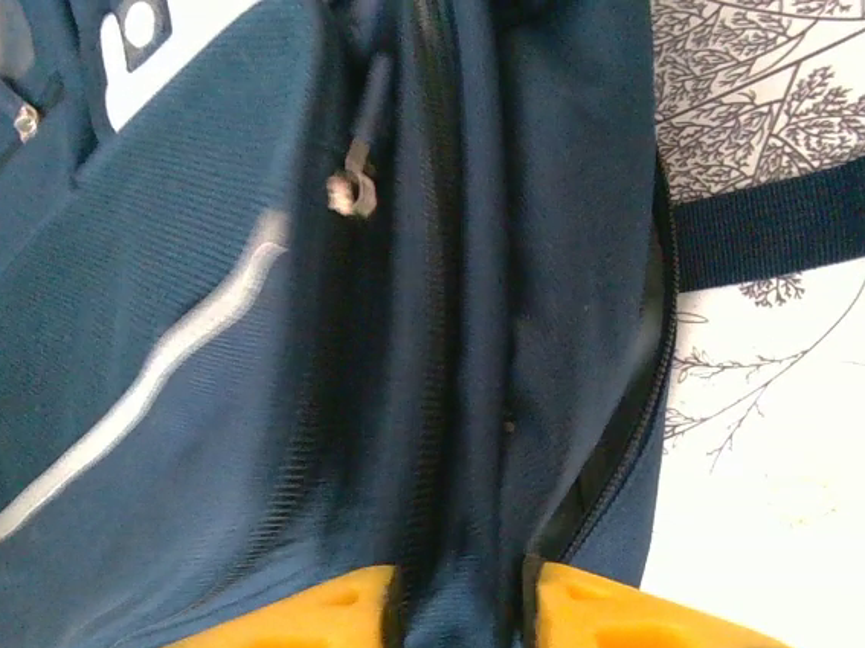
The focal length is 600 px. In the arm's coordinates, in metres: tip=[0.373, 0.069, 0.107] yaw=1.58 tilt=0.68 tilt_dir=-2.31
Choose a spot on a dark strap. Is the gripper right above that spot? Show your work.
Dark strap: pixel (816, 214)
Where the gripper would land: (466, 589)
Gap right in the image ≈ 0.050 m
Gap up in the image ≈ 0.072 m
Image right, in the arm's axes = (cos(yaw), sin(yaw)) = (cos(1.58), sin(1.58)) = (-0.009, 1.000)
Image up, in the arm's axes = (-sin(yaw), cos(yaw)) = (-1.000, -0.009)
Move = gap right · image right + gap up · image up = 0.050 · (-0.009, 1.000) + 0.072 · (-1.000, -0.009) = (-0.072, 0.049) m
Target = tip + move = (0.373, 0.069) + (-0.072, 0.049) = (0.301, 0.118) m
Length of the move = √((-0.072)² + 0.049²) = 0.087 m
Lined up (within 0.02 m)? 0.087 ≥ 0.02, so no
